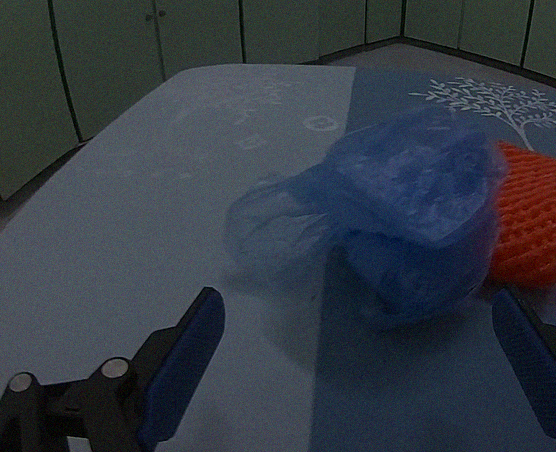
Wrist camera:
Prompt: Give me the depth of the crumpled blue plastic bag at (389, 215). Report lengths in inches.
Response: The image puts the crumpled blue plastic bag at (389, 215) at a depth of 5 inches.

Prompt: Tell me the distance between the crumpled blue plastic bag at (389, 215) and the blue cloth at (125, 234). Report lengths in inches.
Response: The straight-line distance between the crumpled blue plastic bag at (389, 215) and the blue cloth at (125, 234) is 7 inches.

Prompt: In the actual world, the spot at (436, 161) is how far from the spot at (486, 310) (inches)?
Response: In the real scene, the spot at (436, 161) and the spot at (486, 310) are separated by 4 inches, point to point.

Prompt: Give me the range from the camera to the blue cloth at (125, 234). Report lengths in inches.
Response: The blue cloth at (125, 234) lies at roughly 10 inches from the camera.

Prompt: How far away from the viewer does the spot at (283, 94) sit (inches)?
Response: The image puts the spot at (283, 94) at a depth of 16 inches.

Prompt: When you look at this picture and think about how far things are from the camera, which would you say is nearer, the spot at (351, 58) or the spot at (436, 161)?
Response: Of the spot at (351, 58) and the spot at (436, 161), the camera is closer to the spot at (436, 161).

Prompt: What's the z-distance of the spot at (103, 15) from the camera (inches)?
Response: The spot at (103, 15) is at a depth of 47 inches.

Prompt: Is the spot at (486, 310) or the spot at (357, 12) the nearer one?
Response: Looking at the spot at (486, 310) and the spot at (357, 12), what sits nearer the lens is the spot at (486, 310).

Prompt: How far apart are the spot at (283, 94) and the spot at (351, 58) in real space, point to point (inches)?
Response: Measured point to point, the spot at (283, 94) and the spot at (351, 58) are 77 inches apart.

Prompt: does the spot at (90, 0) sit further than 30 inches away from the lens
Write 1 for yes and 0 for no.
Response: 1

